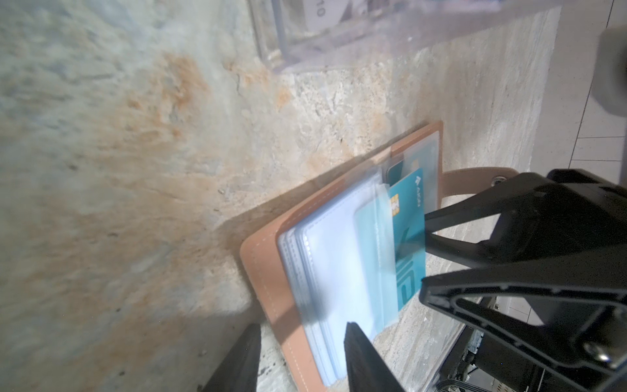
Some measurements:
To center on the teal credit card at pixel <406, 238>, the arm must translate right.
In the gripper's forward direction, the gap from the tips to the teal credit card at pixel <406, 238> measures 0.055 m.
